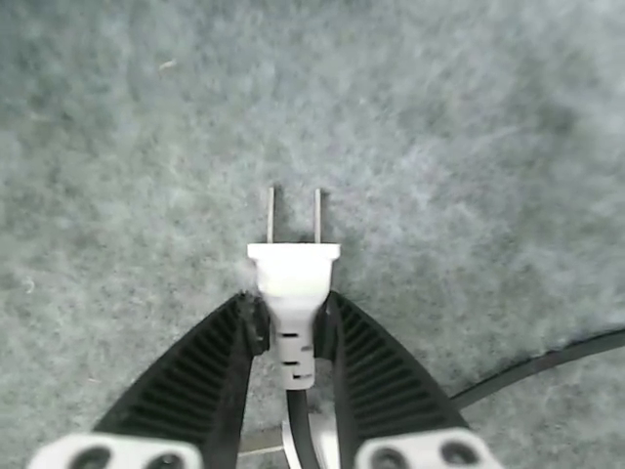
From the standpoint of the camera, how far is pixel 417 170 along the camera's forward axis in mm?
123

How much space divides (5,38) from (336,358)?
0.113m

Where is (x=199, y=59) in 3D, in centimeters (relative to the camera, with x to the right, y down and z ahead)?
(-3.1, -4.5, 11.3)

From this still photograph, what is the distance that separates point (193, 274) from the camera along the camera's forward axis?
0.411 ft

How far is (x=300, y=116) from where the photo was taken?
0.117 meters

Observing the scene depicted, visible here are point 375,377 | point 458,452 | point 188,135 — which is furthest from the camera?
point 188,135

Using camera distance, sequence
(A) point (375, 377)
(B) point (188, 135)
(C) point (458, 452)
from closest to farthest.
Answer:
(C) point (458, 452), (A) point (375, 377), (B) point (188, 135)

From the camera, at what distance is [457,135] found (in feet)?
0.397

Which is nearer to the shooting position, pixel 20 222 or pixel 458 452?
pixel 458 452

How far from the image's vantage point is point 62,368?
12.9cm

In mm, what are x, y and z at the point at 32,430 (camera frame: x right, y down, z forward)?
(-87, 59, 133)

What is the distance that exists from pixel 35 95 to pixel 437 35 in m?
0.104

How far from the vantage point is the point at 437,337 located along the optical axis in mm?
135

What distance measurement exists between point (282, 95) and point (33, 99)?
6.3cm

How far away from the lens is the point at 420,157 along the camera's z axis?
4.80 inches

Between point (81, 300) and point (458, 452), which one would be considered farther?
point (81, 300)

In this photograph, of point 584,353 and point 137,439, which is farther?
point 584,353

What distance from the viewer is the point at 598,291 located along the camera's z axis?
0.444 feet

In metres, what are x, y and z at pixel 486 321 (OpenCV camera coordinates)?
(0.051, 0.027, 0.135)

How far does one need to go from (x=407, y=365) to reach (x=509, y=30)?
8.9cm

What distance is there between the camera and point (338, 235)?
0.126 metres

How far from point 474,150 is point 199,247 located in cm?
8.1

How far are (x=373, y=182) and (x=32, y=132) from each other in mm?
90
